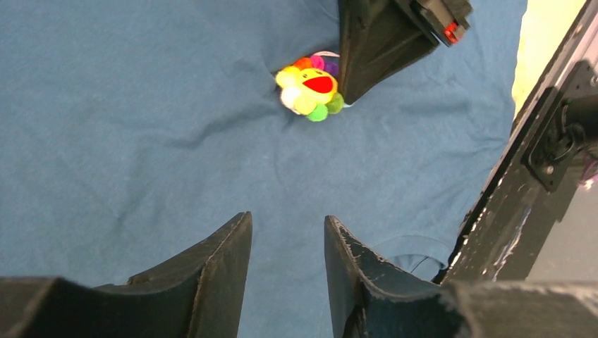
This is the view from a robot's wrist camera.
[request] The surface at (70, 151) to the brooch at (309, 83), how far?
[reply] Roughly 17.7 cm.
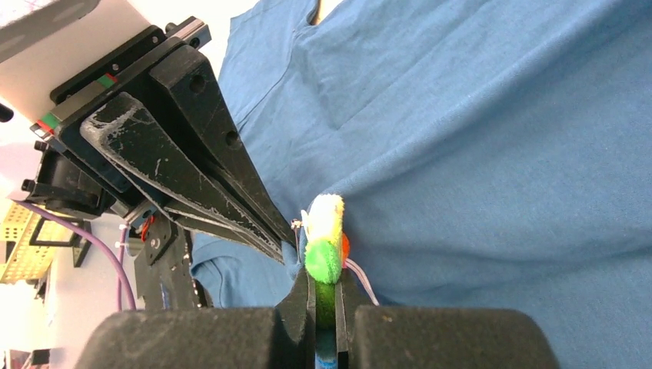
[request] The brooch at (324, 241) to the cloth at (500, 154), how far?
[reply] Roughly 12.4 cm.
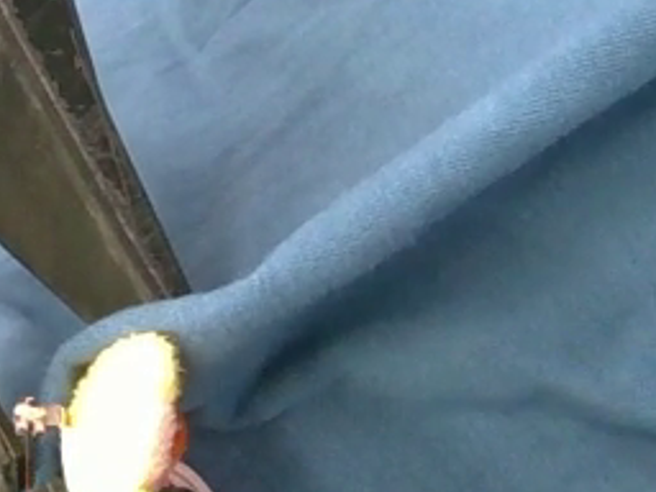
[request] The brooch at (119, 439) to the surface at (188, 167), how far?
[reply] Roughly 14.6 cm.
